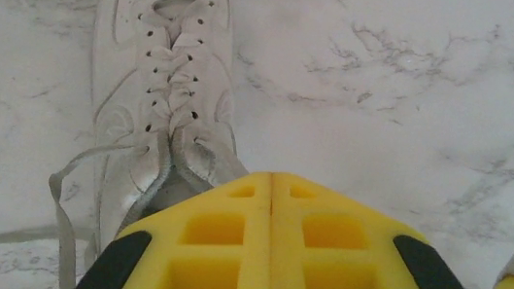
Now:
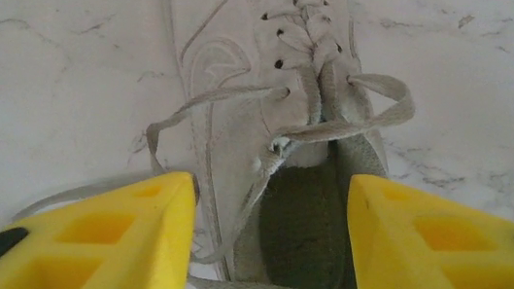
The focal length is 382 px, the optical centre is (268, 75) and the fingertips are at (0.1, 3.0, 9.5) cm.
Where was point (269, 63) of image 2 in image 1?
[142, 127]
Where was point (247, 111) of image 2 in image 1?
[122, 164]
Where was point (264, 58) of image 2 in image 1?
[141, 123]
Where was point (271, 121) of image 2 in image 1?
[134, 171]
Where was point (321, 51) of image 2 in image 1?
[175, 118]
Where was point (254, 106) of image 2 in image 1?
[127, 160]
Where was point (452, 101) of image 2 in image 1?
[348, 167]
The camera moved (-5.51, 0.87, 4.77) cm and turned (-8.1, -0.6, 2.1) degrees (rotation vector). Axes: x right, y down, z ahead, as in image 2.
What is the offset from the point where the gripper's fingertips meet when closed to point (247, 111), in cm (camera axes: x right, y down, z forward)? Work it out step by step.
Match in image 1: (122, 164)
Lens distortion: small
Without the rotation = (122, 164) rotated by (8.1, 0.6, -2.1) degrees = (132, 113)
Disparity in x = 132 - 247 = -115 px
Pixels from centre = 132 - 268 = -136 px
Depth = (focal length × move right - pixels from centre × move ahead) / disparity = (382 × (-5.51) - (-136) × 4.77) / (-115) = (-2104.82 - (-648.72)) / (-115) = -1456.1 / (-115) = 12.7 cm
Right of the camera = (x - centre x) × depth / focal length = (247 - 268) × 12.7 / 382 = -0.7 cm
Down from the camera = (y - centre y) × depth / focal length = (111 - 75) × 12.7 / 382 = 1.2 cm
Offset = (right, down, depth) - fingertips = (-0.7, 1.2, 12.7) - (0.1, 3.0, 9.5) = (-0.8, -1.8, 3.2) cm
If I closed now, would that point be between the fingertips? no
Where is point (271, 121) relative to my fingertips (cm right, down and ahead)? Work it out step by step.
Match in image 1: (134, 171)
Lens distortion: small
Without the rotation = (134, 171) rotated by (8.1, 0.6, -2.1) degrees = (144, 120)
Disparity in x = 144 - 271 = -127 px
Pixels from centre = 144 - 268 = -124 px
Depth = (focal length × move right - pixels from centre × move ahead) / disparity = (382 × (-5.51) - (-124) × 4.77) / (-127) = (-2104.82 - (-591.48)) / (-127) = -1513.34 / (-127) = 11.9 cm
Right of the camera = (x - centre x) × depth / focal length = (271 - 268) × 11.9 / 382 = 0.1 cm
Down from the camera = (y - centre y) × depth / focal length = (121 - 75) × 11.9 / 382 = 1.4 cm
Offset = (right, down, depth) - fingertips = (0.1, 1.4, 11.9) - (0.1, 3.0, 9.5) = (0.0, -1.6, 2.4) cm
If I closed now, would that point be between the fingertips? no
